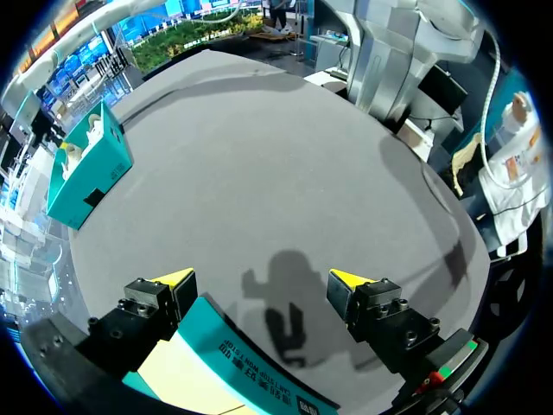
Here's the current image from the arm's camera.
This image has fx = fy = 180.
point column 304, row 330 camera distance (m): 0.251
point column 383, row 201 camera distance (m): 0.333
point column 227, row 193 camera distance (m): 0.351
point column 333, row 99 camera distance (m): 0.462
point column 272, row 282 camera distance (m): 0.286
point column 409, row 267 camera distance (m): 0.277
